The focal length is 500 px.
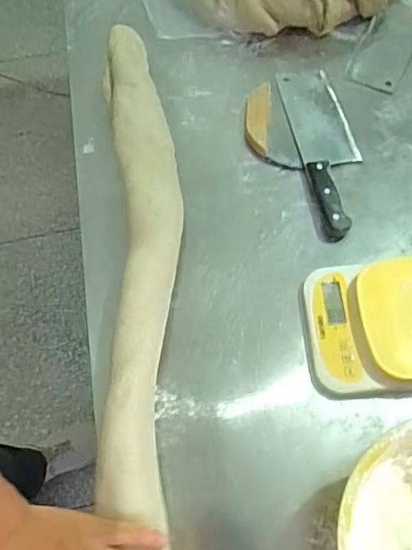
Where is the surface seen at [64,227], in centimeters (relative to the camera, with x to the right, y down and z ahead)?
(-42.0, -14.0, 157.2)

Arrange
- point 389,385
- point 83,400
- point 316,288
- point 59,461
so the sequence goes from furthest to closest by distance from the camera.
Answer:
point 83,400 > point 59,461 > point 316,288 > point 389,385

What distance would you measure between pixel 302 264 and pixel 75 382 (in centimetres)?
91.9

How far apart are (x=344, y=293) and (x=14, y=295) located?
114.2cm

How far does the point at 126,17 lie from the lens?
0.786m

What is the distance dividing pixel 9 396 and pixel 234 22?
1.046 m

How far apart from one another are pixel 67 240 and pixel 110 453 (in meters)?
1.152

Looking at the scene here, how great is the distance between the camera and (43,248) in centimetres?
153.9

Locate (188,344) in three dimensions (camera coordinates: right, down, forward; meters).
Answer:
(-0.018, 0.077, 0.559)

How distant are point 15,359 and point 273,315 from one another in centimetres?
102.0

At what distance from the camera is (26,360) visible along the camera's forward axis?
138.1 cm

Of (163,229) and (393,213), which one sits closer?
(163,229)

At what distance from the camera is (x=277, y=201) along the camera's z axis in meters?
0.638

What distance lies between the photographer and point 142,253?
1.839 ft

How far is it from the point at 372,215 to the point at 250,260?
6.74 inches

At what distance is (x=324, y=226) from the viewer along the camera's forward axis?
610 millimetres

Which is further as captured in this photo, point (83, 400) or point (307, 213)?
point (83, 400)

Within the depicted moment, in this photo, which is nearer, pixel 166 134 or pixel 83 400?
pixel 166 134

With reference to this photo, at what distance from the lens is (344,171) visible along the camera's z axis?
65.6 centimetres

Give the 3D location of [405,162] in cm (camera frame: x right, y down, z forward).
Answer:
(26.8, -15.1, 65.7)

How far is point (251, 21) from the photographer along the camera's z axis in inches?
30.19

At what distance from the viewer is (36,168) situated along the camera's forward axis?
66.05 inches

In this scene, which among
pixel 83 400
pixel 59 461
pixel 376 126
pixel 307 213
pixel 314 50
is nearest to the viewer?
pixel 307 213
